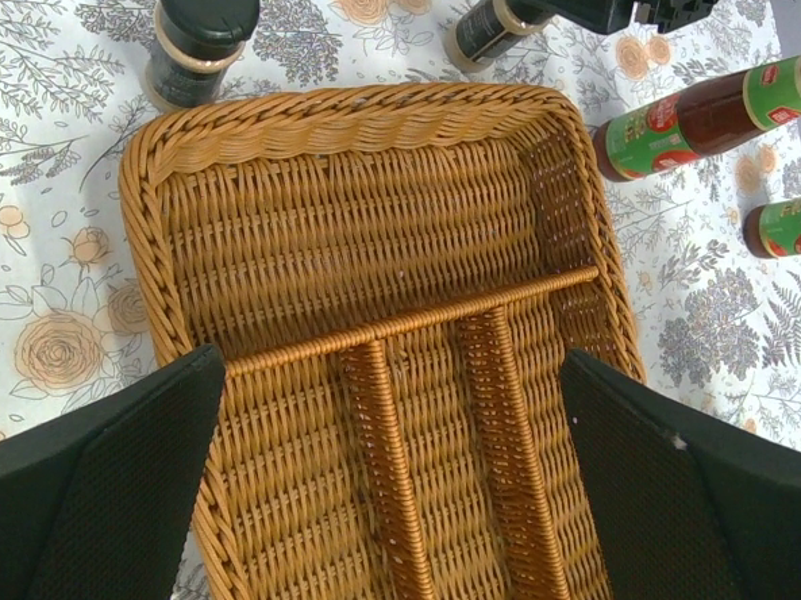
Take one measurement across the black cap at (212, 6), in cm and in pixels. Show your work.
Real size ≈ 3.9 cm
Endpoints: (161, 6), (258, 6)
Apparent size = 258 − 161 = 97 px
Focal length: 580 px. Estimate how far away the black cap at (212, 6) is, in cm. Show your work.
Depth = focal length × real size / apparent size = 580 × 3.9 / 97 = 23.3 cm
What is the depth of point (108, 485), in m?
0.09
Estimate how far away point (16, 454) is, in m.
0.08
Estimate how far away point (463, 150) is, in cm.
40.4
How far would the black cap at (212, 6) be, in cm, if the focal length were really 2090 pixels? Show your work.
Depth = focal length × real size / apparent size = 2090 × 3.9 / 97 = 84.0 cm
